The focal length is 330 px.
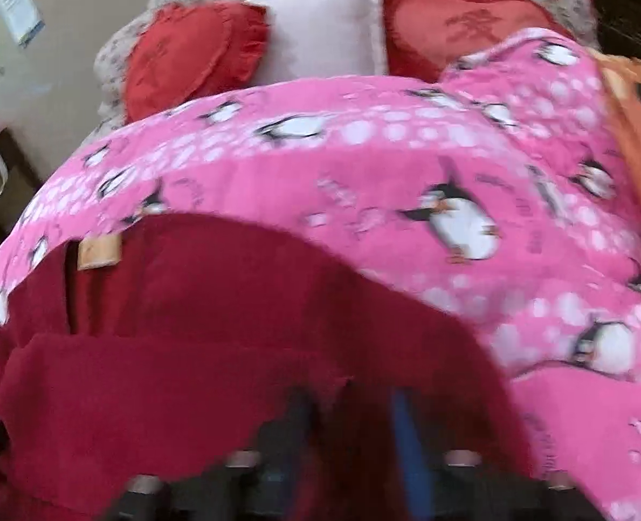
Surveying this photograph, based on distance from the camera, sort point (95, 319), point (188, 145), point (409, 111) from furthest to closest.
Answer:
point (188, 145)
point (409, 111)
point (95, 319)

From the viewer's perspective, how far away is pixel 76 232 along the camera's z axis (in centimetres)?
23.8

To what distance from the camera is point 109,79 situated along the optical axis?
2.234ft

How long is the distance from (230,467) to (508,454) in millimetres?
88

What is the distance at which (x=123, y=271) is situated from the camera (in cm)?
17.3

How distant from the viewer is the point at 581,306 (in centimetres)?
12.4

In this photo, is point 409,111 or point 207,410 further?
point 409,111

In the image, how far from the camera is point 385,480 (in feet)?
0.287

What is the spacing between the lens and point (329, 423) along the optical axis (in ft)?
0.328

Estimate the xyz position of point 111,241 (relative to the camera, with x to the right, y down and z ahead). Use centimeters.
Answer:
(-13.2, -1.7, 18.0)

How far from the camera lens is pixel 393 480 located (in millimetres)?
87

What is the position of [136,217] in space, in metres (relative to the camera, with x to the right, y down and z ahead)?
(-0.127, -0.034, 0.203)

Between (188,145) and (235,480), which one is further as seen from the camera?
(188,145)

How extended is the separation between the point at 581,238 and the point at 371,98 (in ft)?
0.627

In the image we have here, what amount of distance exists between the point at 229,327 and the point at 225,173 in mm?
104

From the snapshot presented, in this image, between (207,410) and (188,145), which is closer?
(207,410)

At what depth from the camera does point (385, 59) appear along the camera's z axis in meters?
0.565

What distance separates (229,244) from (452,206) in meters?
0.111

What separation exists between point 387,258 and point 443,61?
0.556 metres

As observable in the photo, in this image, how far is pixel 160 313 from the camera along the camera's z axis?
15.2 centimetres

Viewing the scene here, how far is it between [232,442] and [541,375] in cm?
14.5

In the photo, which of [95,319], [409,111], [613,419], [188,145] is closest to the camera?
[613,419]

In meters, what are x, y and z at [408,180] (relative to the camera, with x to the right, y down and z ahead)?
(0.046, -0.043, 0.169)
